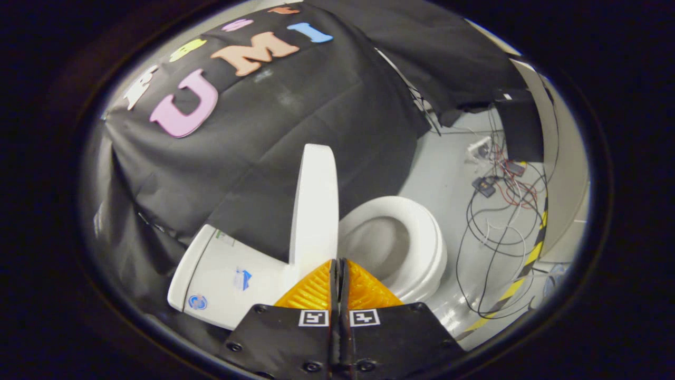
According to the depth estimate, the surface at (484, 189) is 0.563 meters from the camera.
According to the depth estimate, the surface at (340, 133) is 0.708 meters from the camera.
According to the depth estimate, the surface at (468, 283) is 0.376 meters from the camera.
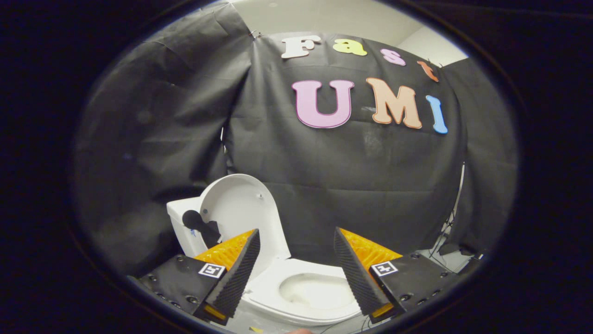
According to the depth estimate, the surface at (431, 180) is 0.628 meters from the camera.
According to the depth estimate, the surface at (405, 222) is 0.668 meters from the camera.
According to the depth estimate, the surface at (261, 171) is 0.735 meters from the camera.
